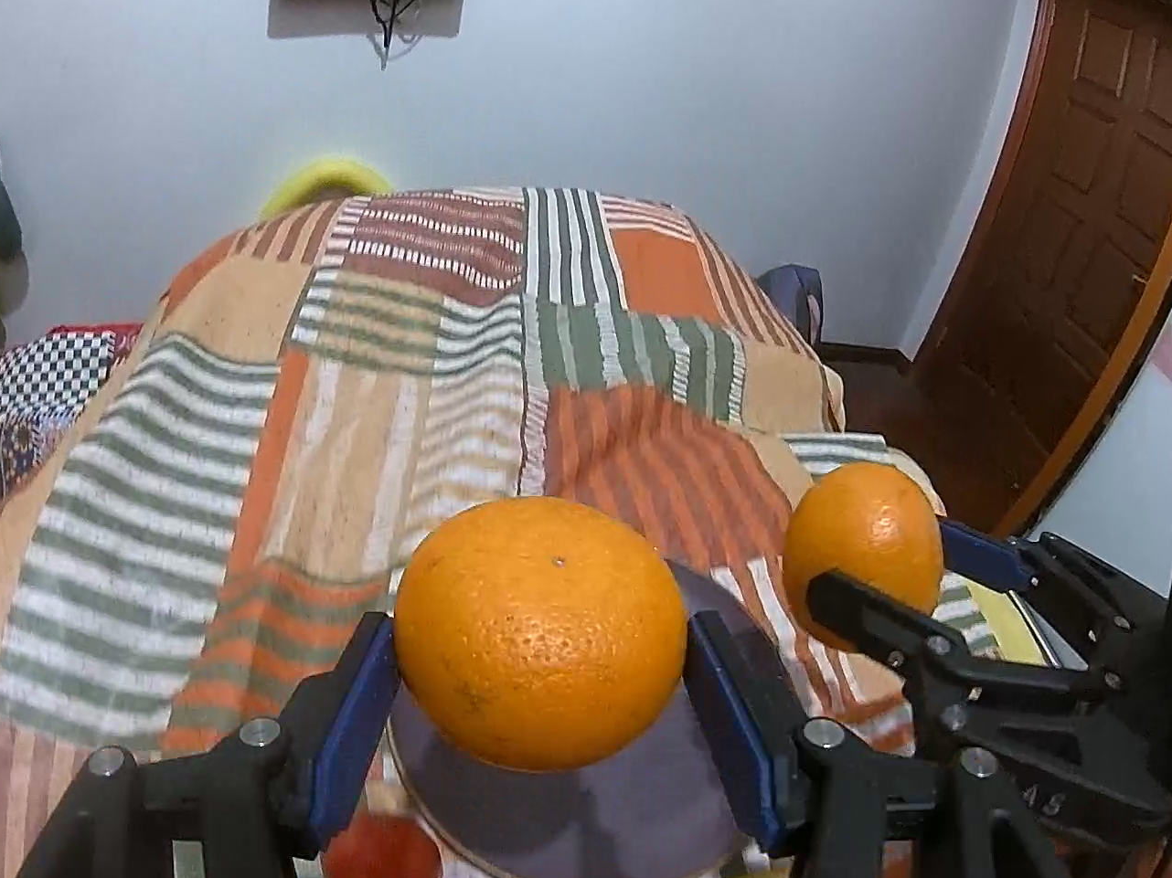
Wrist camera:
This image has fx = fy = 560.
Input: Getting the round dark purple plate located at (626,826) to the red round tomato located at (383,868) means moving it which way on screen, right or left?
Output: left
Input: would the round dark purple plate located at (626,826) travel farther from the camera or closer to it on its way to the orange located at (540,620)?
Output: closer
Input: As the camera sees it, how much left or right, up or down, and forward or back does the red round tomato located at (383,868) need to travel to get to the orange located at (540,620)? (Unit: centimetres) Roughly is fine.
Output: 6cm to the right; 11cm up; 6cm back
